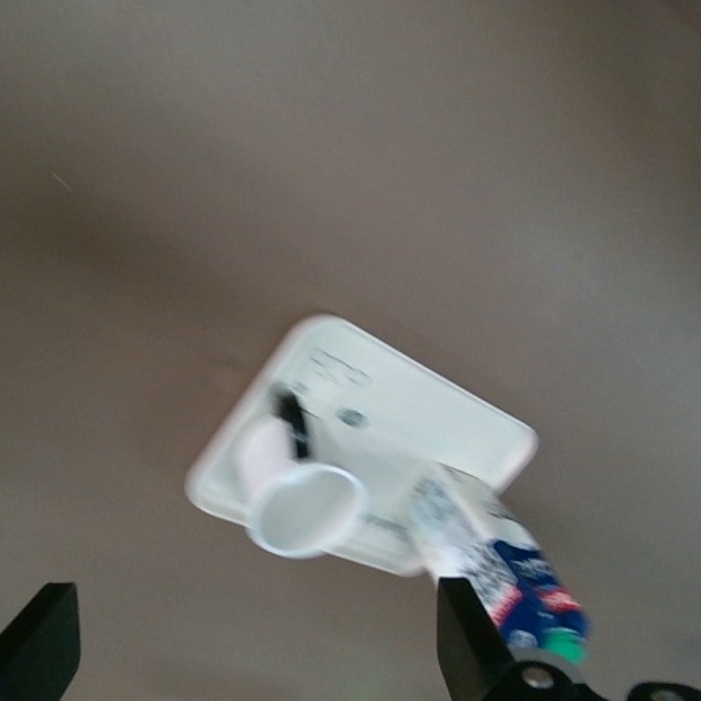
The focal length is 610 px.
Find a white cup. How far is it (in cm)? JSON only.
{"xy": [307, 525], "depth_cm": 49.8}
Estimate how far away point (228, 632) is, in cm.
66.9
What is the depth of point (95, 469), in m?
0.515
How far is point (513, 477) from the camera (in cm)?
66.5
